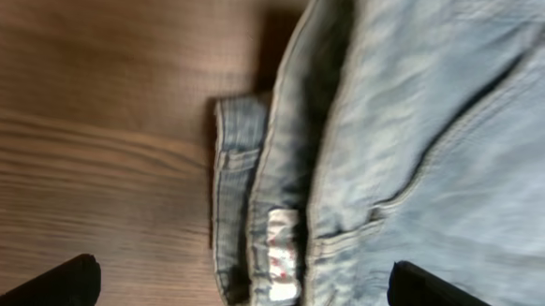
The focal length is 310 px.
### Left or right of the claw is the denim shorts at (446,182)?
right

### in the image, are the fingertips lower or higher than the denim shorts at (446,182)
In the image, the fingertips appear lower than the denim shorts at (446,182).

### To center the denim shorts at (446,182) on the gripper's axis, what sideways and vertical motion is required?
Go 14.4 centimetres right and 3.5 centimetres down.

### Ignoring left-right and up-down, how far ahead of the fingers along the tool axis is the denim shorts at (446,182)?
The denim shorts at (446,182) is 11.8 centimetres ahead.

